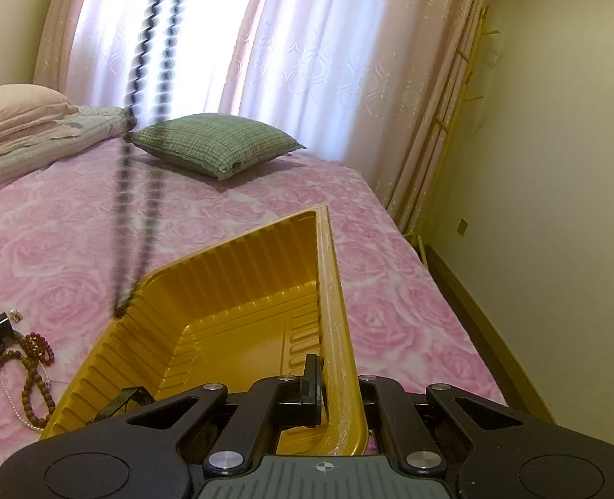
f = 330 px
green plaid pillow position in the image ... (217, 143)
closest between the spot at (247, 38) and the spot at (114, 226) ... The spot at (114, 226).
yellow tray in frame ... 1.
